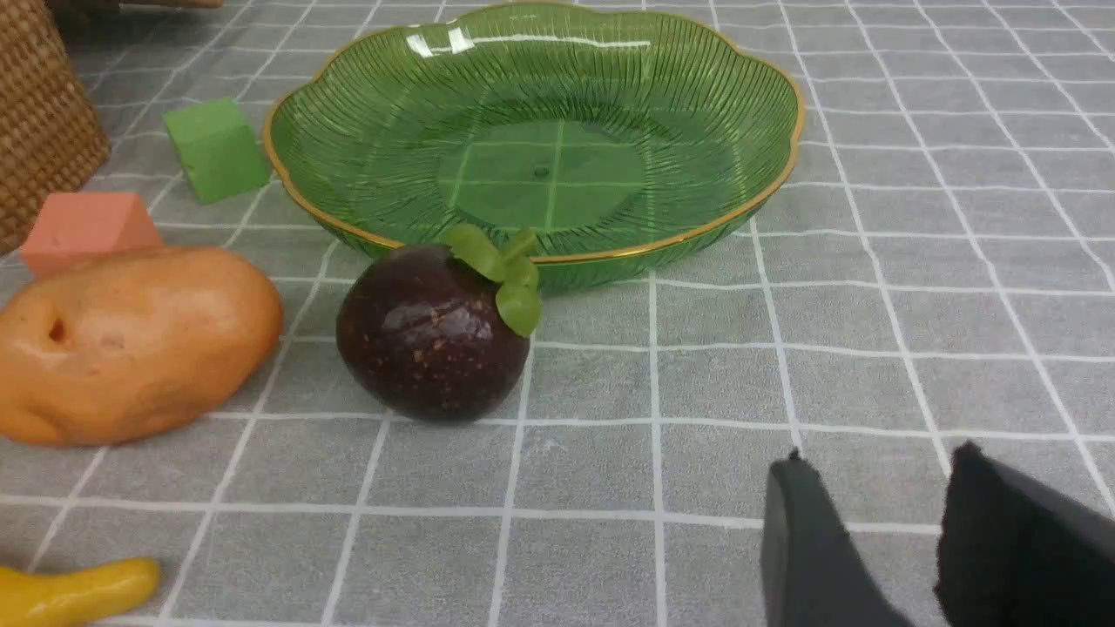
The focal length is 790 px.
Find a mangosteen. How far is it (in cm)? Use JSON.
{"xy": [431, 336], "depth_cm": 24.9}
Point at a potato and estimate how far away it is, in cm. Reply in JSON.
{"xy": [131, 344], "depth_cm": 24.9}
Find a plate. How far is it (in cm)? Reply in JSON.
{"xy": [539, 165], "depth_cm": 41.4}
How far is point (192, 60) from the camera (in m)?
0.524
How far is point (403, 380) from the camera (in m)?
0.254
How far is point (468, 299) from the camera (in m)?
0.253
